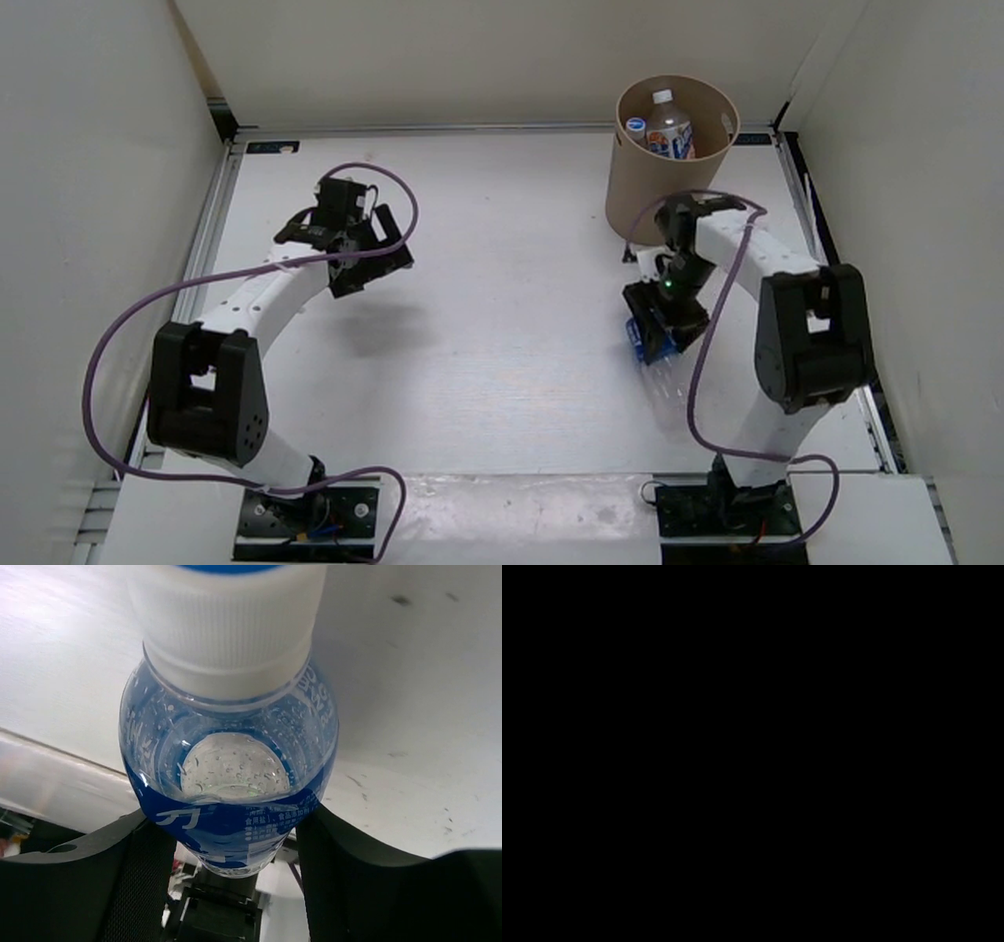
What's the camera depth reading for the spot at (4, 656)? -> 164 millimetres.
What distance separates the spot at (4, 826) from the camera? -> 860 millimetres.
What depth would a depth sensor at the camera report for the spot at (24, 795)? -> 545 millimetres.
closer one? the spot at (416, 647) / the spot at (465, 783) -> The spot at (416, 647).
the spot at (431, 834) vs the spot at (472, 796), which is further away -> The spot at (431, 834).
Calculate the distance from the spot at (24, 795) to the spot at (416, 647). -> 650 millimetres.
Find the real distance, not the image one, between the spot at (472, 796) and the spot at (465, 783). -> 15 millimetres.
